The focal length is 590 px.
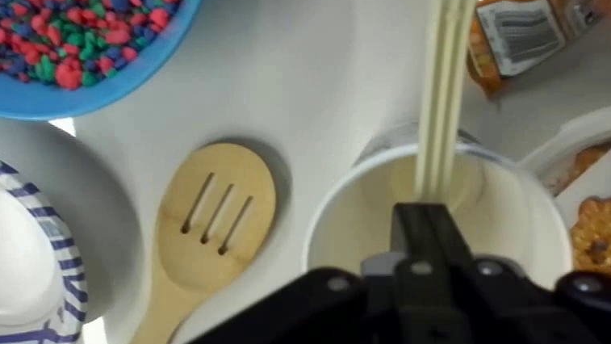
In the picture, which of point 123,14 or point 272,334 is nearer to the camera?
point 272,334

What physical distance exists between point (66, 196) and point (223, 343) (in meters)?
0.262

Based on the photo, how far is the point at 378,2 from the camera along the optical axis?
0.924 feet

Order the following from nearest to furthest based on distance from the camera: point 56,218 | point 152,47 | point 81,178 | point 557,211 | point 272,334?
point 272,334 < point 557,211 < point 152,47 < point 56,218 < point 81,178

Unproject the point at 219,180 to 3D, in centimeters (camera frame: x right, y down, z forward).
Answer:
(-4.5, 0.5, 31.4)

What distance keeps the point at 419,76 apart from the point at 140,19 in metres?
0.132

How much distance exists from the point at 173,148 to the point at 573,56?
0.668ft

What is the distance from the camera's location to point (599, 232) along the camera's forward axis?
27.7 cm

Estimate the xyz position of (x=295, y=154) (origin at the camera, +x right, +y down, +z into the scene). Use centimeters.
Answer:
(-0.5, -0.9, 30.9)

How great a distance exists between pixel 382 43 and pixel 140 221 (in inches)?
6.49

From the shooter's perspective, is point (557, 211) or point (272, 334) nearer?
point (272, 334)

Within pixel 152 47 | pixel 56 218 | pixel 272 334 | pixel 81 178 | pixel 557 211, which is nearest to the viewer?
pixel 272 334

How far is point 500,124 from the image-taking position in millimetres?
290

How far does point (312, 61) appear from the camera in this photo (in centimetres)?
29.4

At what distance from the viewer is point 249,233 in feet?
1.044

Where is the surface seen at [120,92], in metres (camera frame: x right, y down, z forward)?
(-0.075, -0.032, 0.243)

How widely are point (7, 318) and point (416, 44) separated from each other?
0.948 feet

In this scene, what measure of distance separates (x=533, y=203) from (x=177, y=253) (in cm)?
20.2

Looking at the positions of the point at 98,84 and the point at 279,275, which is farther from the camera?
the point at 279,275

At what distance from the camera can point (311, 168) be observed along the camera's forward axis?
31.0cm

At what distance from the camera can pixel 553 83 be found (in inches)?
11.05

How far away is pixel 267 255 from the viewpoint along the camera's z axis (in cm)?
32.8

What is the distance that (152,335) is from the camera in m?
0.349
